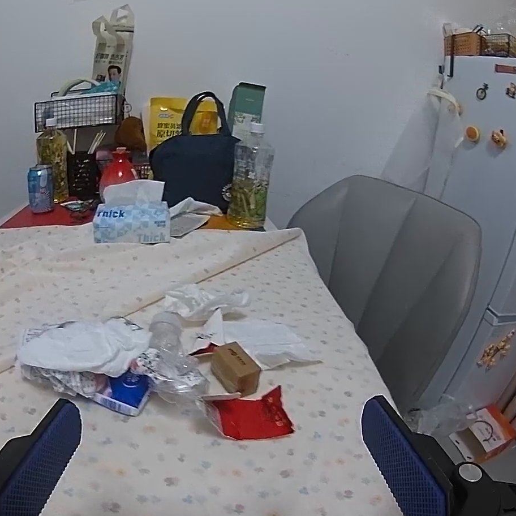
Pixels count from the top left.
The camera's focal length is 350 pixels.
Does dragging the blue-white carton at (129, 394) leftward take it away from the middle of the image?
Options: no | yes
yes
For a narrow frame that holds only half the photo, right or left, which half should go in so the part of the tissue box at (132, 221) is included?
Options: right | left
left
